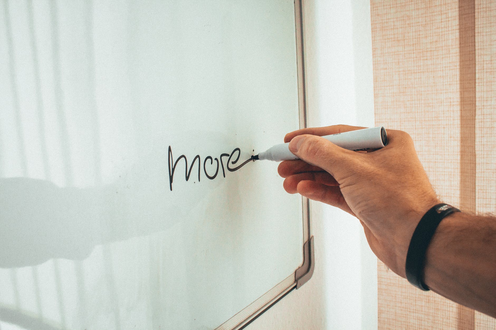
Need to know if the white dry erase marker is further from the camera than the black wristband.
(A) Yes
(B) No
(A) Yes
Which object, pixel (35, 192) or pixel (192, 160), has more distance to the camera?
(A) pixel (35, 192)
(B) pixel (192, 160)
(B) pixel (192, 160)
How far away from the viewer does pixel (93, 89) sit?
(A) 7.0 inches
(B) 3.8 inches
(A) 7.0 inches
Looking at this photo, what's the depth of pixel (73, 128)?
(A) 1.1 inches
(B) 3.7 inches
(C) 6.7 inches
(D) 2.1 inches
(C) 6.7 inches
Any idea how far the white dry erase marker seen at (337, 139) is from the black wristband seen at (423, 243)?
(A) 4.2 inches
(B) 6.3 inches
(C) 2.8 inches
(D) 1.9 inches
(A) 4.2 inches
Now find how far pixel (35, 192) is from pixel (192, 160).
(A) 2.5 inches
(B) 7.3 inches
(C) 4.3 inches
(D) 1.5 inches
(C) 4.3 inches
